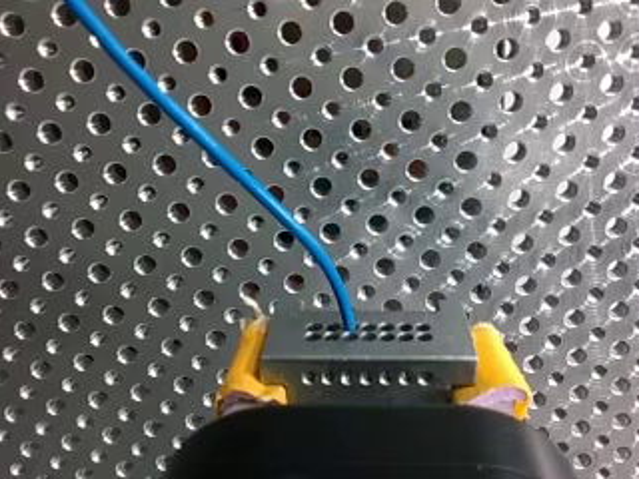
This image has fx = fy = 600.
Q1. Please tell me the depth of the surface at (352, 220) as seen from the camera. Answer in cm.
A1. 25.4

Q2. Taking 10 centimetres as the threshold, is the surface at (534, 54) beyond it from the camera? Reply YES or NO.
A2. YES

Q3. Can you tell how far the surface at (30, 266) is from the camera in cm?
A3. 26.5

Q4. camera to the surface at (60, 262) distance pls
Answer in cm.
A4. 26.3

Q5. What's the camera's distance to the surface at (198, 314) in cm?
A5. 27.0

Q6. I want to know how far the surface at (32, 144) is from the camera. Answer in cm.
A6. 24.8

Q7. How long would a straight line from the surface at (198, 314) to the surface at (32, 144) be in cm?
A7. 9.5

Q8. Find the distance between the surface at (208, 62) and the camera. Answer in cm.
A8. 23.5

